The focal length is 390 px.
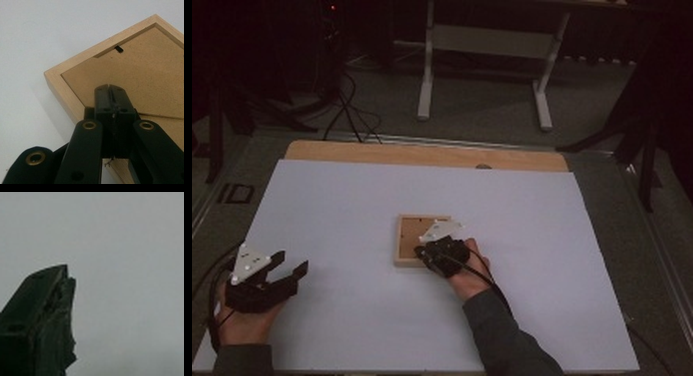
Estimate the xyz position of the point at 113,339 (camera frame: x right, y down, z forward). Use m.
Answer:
(0.011, 0.027, 0.183)

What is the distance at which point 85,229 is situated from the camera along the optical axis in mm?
234

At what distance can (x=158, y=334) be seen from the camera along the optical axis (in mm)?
183

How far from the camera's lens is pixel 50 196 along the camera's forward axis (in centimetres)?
25.7

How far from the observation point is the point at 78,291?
8.00 inches

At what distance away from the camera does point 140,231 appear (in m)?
0.232

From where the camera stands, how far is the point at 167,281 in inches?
8.08

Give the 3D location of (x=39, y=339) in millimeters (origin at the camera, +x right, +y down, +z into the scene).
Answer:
(-10, 11, 78)

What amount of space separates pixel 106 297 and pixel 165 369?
50 mm

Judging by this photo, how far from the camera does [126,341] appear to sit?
0.182 m

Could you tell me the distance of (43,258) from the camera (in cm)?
22.1

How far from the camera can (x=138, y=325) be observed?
188mm

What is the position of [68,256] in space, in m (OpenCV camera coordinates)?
(-0.013, -0.016, 0.221)
